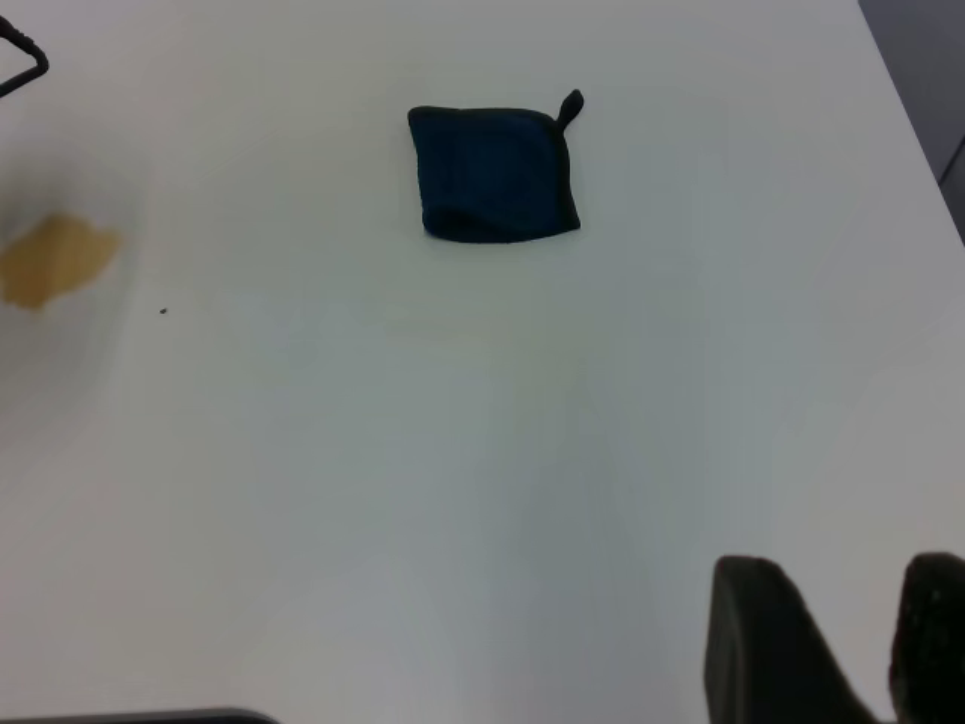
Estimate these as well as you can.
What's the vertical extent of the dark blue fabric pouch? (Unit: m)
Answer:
0.017
